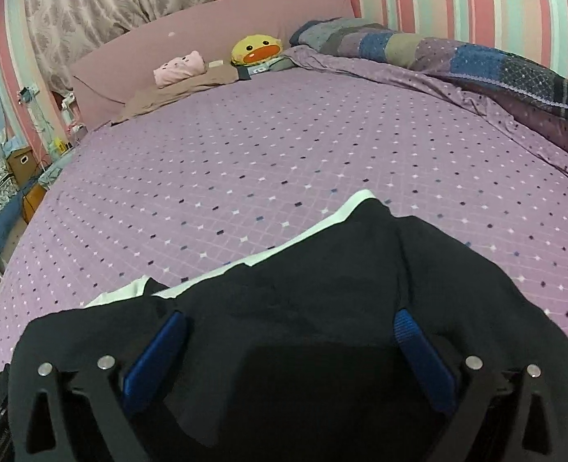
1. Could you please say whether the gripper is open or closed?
The gripper is open, with its two fingers spread apart.
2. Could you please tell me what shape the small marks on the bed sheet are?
Small round dots
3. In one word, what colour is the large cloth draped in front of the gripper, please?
Black
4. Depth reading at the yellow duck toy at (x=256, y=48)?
Roughly 112.3 cm.
